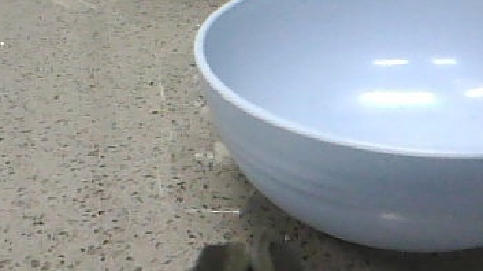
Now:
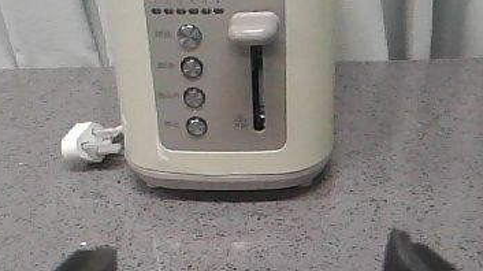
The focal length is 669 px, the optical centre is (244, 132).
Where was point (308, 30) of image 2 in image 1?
out of view
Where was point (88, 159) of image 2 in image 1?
out of view
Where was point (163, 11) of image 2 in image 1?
out of view
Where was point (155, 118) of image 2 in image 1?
out of view
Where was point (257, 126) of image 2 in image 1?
out of view
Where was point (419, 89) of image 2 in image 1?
out of view
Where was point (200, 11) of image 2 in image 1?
out of view
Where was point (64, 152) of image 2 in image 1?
out of view
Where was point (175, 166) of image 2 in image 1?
out of view
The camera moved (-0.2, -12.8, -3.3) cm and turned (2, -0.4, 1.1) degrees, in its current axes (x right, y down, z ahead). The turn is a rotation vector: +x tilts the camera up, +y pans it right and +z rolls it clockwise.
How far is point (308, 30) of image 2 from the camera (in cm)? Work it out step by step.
Same point in image 1: out of view, so can't triangulate
Estimated depth ≈ 40.3 cm
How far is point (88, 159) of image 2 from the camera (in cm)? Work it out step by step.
Same point in image 1: out of view, so can't triangulate
Estimated depth ≈ 50.4 cm
